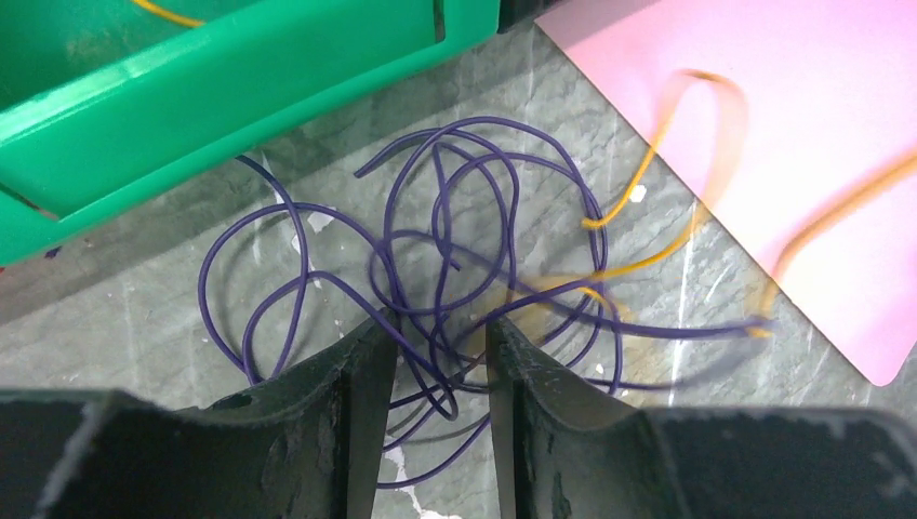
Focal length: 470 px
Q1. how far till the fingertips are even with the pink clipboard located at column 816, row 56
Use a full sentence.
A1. The forward offset of the pink clipboard located at column 816, row 56 from the gripper's fingertips along the gripper's pointing direction is 101 millimeters.

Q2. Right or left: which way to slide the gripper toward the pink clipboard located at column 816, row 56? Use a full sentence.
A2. To grasp the pink clipboard located at column 816, row 56, the jaws have to slide right.

